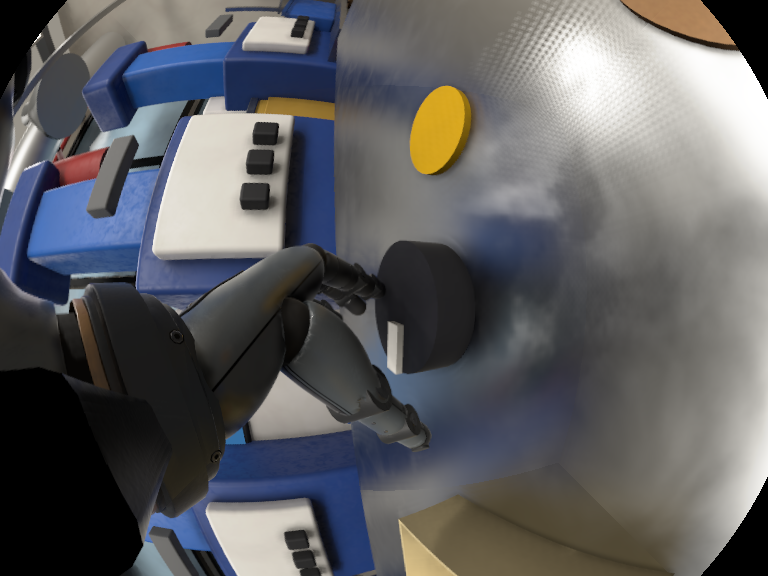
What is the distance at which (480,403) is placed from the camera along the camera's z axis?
0.492 feet

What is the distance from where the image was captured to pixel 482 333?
0.15m

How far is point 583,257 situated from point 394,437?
12.5cm

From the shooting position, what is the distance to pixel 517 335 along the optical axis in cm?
12.6

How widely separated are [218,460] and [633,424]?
145 millimetres

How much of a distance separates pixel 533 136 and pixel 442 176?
87mm

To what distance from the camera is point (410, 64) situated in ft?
0.70

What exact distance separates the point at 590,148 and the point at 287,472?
1094 millimetres

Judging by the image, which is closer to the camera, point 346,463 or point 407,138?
point 407,138

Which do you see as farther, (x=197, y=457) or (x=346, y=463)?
(x=346, y=463)

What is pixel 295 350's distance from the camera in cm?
8.1

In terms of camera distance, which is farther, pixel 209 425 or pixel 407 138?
pixel 407 138

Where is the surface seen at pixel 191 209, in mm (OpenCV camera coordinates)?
(-533, -217, 552)

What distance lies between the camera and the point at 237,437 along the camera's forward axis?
37.51 inches

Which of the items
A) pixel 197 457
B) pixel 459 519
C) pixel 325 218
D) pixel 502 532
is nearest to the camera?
pixel 197 457

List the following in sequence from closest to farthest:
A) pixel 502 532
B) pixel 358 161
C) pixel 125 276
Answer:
pixel 502 532
pixel 358 161
pixel 125 276

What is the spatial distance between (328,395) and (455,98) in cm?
20.4

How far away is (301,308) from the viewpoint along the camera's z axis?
87 millimetres

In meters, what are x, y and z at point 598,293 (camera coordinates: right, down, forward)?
(0.091, 0.002, 0.083)

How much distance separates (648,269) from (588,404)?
64mm

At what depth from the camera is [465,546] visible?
0.311 feet

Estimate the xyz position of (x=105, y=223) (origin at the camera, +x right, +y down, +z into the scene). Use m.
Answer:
(-1.048, -0.243, 0.537)

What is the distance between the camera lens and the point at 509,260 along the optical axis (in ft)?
0.43
